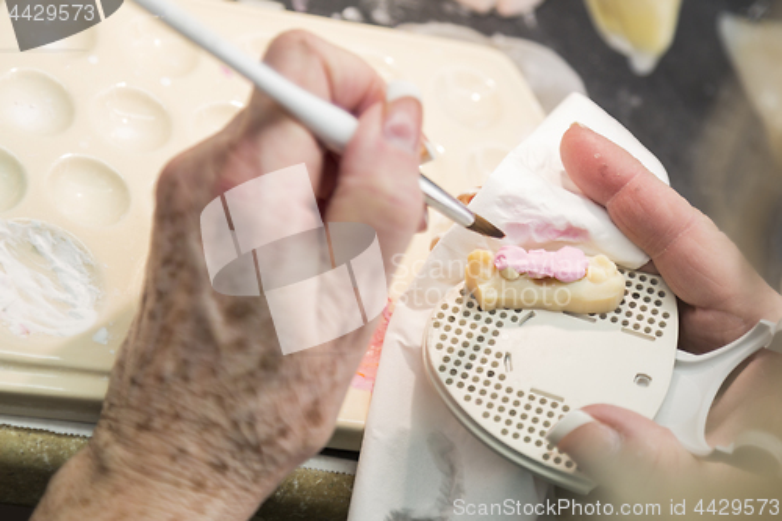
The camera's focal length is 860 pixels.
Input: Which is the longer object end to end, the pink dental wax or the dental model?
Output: The dental model
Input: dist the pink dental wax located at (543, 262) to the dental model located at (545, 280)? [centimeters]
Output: 0.7 cm
